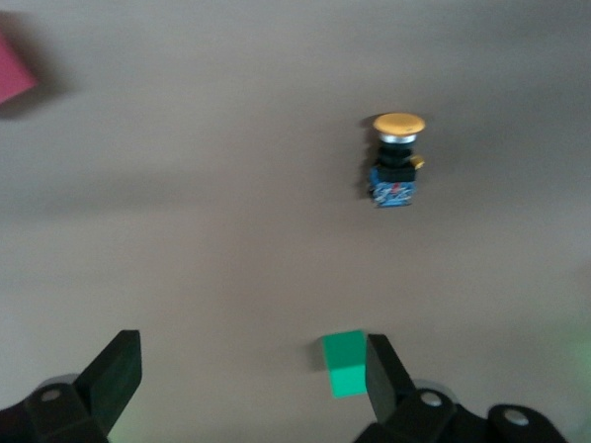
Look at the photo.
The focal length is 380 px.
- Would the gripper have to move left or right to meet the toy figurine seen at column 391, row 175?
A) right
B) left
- A)
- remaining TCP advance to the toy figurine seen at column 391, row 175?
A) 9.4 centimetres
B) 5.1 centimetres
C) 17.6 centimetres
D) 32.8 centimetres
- C)
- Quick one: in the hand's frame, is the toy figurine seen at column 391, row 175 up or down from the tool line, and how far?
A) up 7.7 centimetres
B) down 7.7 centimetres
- A)
